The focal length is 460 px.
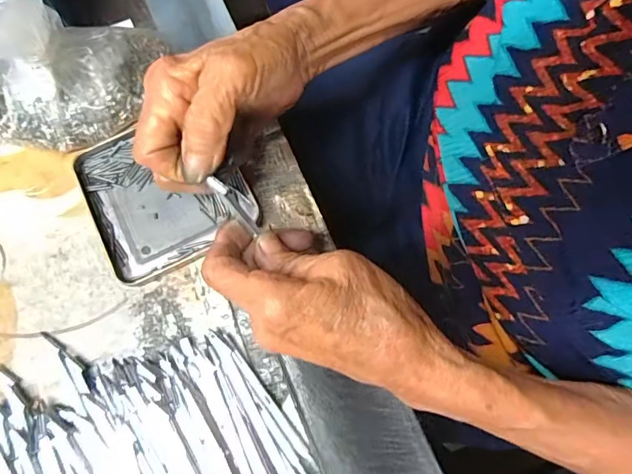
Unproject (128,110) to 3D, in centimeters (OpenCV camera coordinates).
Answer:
(-12.6, -8.6, 30.5)

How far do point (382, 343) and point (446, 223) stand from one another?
5.56 inches

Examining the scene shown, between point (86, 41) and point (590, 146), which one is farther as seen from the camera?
point (86, 41)

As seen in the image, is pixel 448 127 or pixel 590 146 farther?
pixel 448 127

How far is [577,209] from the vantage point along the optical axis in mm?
241

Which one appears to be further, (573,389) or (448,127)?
(448,127)

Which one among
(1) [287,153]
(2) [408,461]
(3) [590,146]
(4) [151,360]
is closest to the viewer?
(3) [590,146]

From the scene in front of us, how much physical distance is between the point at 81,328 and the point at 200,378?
0.084 metres

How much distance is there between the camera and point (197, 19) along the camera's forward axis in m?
0.328

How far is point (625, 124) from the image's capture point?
0.202 m

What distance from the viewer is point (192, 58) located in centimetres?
22.1

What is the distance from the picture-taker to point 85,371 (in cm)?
27.7

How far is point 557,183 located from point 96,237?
10.96 inches

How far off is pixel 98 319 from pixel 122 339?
0.021 m

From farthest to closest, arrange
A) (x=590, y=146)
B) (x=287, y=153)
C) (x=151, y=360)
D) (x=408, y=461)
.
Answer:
(x=287, y=153)
(x=151, y=360)
(x=408, y=461)
(x=590, y=146)

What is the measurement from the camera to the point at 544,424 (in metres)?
0.214

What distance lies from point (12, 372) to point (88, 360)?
0.150 feet

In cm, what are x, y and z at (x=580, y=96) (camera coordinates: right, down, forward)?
(13.0, -6.9, 22.3)

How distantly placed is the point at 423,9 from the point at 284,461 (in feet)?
0.952

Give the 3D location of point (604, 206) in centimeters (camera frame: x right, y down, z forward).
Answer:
(14.1, -1.6, 22.6)

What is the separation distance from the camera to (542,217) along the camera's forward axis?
9.98 inches

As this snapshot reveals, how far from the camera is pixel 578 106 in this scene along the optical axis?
0.745ft

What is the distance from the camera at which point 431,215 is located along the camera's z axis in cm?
33.4
